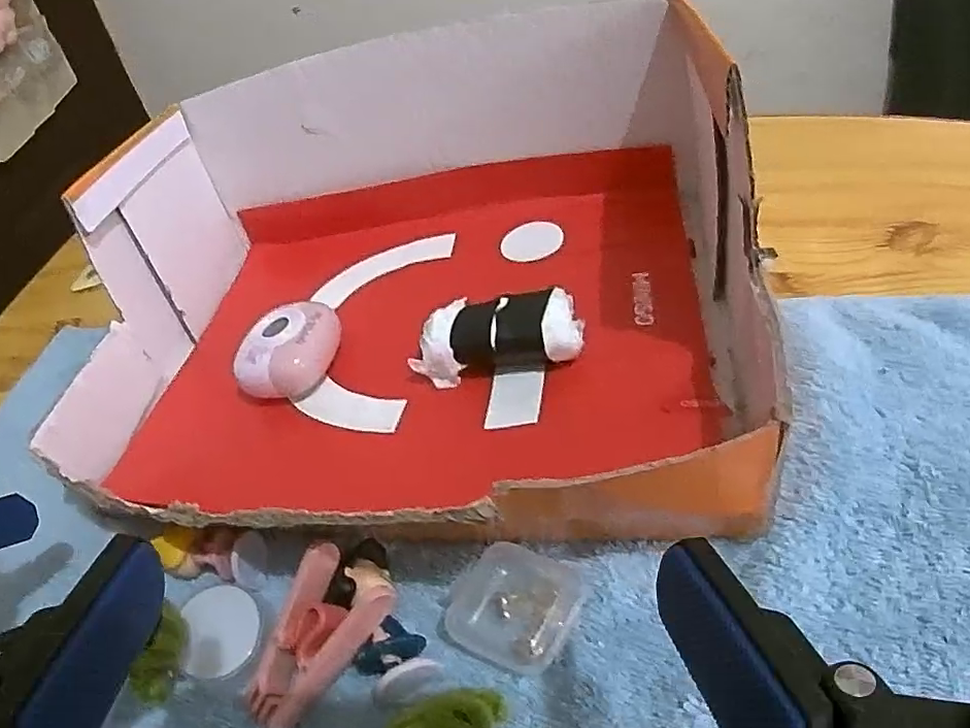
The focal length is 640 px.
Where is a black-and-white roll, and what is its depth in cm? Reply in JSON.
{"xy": [516, 328], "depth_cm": 23.2}
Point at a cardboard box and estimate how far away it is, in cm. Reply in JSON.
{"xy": [368, 179], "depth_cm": 34.3}
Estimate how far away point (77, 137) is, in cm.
130.8
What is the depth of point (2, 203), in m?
1.117
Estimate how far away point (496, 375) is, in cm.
24.5
